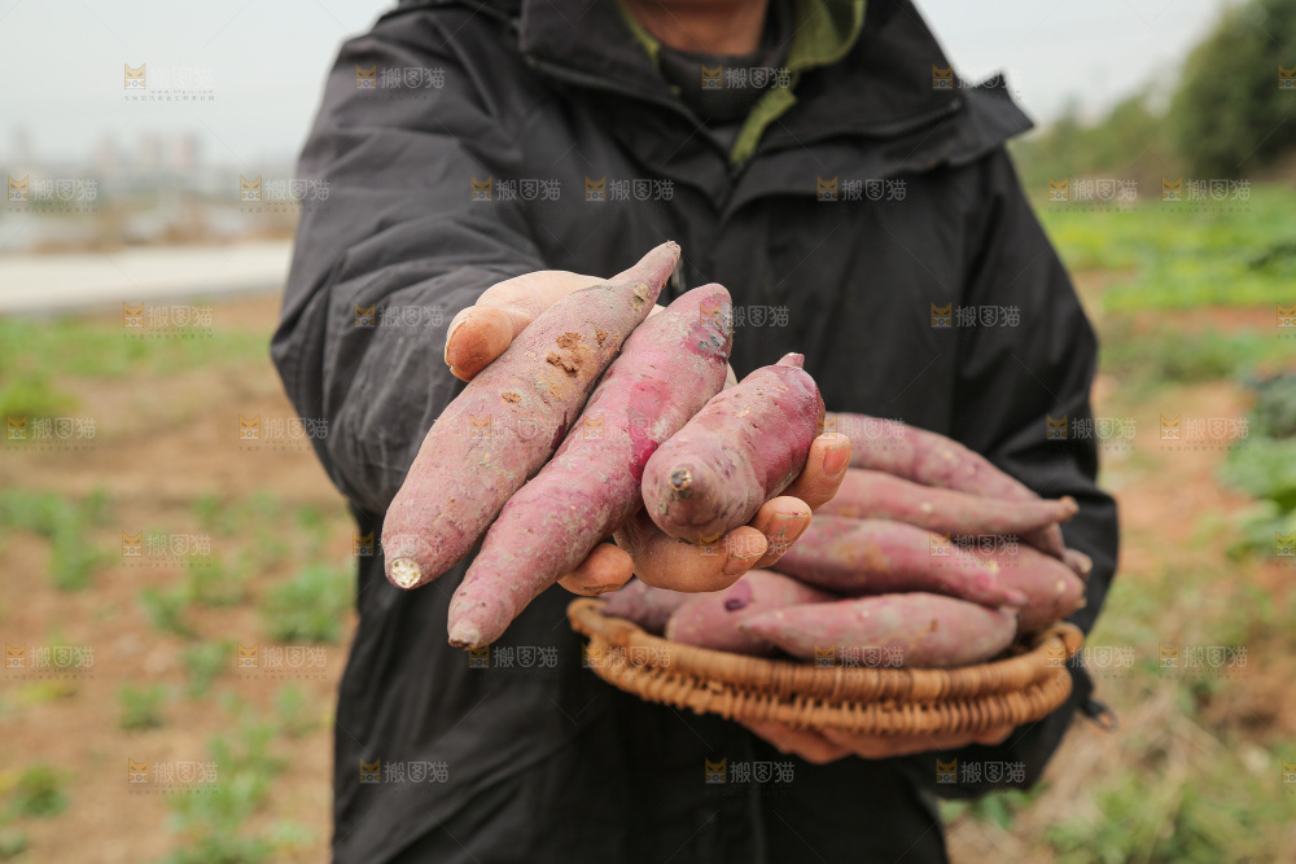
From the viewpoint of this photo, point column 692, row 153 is 73 centimeters away.
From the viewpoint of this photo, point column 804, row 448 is 46 centimeters away.
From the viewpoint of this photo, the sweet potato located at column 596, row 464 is 45 centimeters away.
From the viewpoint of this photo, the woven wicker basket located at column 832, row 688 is 61 centimeters away.
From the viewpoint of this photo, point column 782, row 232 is 75 centimeters away.
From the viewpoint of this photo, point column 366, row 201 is 63 centimeters away.
